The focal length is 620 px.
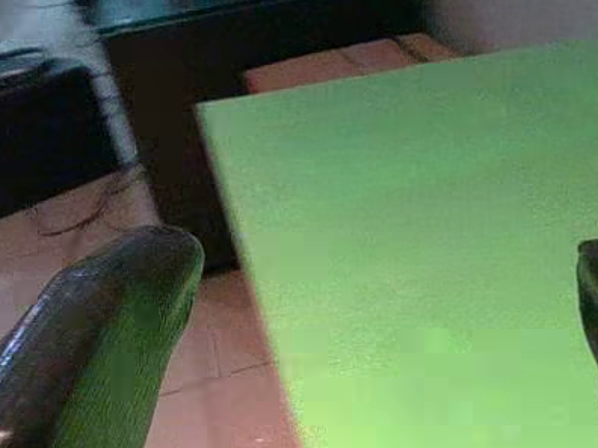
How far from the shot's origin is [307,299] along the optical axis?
38.3 cm

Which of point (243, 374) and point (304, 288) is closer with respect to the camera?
point (304, 288)

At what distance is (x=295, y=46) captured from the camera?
0.961 m

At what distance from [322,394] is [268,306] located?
75 mm

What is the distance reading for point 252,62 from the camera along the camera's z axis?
0.959 m

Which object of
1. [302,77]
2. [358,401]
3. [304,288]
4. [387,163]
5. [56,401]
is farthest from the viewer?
[302,77]

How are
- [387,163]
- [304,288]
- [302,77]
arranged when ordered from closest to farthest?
[304,288] < [387,163] < [302,77]

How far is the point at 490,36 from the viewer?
32.97 inches

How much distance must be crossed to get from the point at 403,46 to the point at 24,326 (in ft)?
3.094

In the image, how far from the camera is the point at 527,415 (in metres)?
0.302

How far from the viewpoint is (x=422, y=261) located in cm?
40.1

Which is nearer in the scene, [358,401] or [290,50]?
[358,401]

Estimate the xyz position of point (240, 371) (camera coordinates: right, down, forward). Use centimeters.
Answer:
(-9.6, 24.5, 102.3)

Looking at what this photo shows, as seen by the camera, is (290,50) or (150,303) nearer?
(150,303)

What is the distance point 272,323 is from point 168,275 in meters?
0.284

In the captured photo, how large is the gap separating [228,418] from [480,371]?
0.699 m

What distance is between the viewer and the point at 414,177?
48.2 centimetres

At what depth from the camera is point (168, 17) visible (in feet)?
2.938

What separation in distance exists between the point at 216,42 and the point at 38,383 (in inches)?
36.03

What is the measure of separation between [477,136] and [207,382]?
66.8cm

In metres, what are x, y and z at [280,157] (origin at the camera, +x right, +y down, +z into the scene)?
(-0.016, -0.056, 0.524)

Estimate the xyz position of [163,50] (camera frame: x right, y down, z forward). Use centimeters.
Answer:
(-20.1, -25.7, 91.2)

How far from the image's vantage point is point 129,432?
80 millimetres
